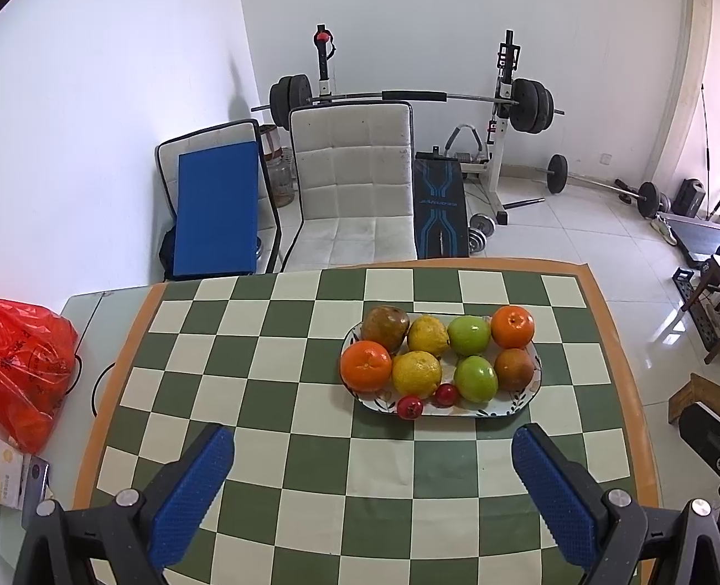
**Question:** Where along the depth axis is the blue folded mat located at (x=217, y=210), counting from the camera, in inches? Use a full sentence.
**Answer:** The distance from the camera to the blue folded mat located at (x=217, y=210) is 40.6 in.

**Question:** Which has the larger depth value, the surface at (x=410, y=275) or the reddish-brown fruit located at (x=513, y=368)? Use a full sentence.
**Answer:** Comparing the surface at (x=410, y=275) with the reddish-brown fruit located at (x=513, y=368), the object at greater depth is the surface at (x=410, y=275).

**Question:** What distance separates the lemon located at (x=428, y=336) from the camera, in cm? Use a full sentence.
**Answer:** From the lens, the lemon located at (x=428, y=336) is about 43.0 cm away.

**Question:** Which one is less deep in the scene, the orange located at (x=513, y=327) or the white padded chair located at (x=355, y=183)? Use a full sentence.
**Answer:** Between the white padded chair located at (x=355, y=183) and the orange located at (x=513, y=327), the nearer to the camera turns out to be the orange.

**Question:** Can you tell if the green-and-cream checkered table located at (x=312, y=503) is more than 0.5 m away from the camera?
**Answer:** No.

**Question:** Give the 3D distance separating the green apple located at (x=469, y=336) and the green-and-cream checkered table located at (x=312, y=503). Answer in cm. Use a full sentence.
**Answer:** The green-and-cream checkered table located at (x=312, y=503) lies at a distance from the green apple located at (x=469, y=336) of about 29.6 cm.

